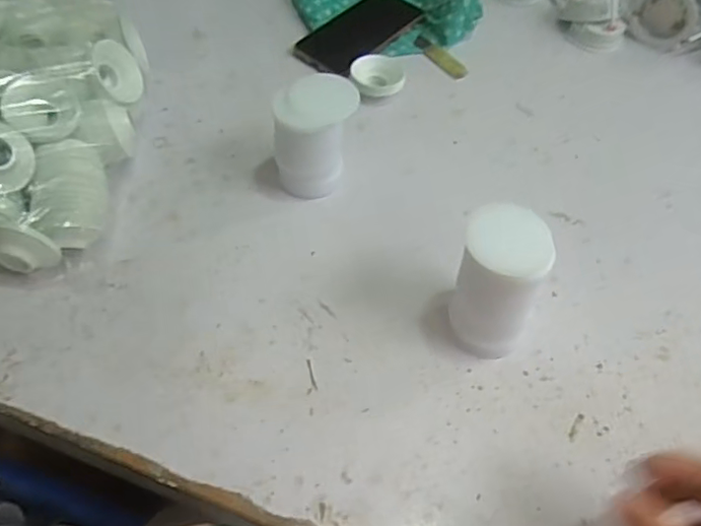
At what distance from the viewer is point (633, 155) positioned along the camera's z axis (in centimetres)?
60.3

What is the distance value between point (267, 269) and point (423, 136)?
0.225m

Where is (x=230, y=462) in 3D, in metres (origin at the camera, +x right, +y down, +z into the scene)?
(-0.082, 0.136, 0.406)

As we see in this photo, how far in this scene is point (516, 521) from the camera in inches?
15.47

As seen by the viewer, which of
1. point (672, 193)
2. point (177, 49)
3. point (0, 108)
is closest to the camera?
point (0, 108)

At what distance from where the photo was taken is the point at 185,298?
0.484 meters

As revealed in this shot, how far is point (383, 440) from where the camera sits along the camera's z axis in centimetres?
41.9

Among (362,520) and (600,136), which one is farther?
(600,136)

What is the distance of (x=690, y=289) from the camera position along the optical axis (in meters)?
0.510

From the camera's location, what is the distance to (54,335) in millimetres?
458

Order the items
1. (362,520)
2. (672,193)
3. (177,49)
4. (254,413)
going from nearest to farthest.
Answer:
(362,520)
(254,413)
(672,193)
(177,49)

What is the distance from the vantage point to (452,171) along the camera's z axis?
1.894 feet

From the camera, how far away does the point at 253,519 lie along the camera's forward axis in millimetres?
386

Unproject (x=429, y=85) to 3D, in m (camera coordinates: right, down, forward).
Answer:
(0.088, -0.196, 0.656)

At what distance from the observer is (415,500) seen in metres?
0.397

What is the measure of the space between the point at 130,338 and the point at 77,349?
0.127ft

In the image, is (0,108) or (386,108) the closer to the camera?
(0,108)

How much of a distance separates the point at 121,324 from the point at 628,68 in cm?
61.5

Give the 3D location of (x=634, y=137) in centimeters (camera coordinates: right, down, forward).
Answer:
(29.7, -13.1, 61.6)

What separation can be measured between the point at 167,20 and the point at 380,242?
41.9cm

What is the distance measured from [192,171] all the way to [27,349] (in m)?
0.214

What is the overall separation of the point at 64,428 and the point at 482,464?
11.55 inches

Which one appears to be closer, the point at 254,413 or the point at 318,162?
the point at 254,413
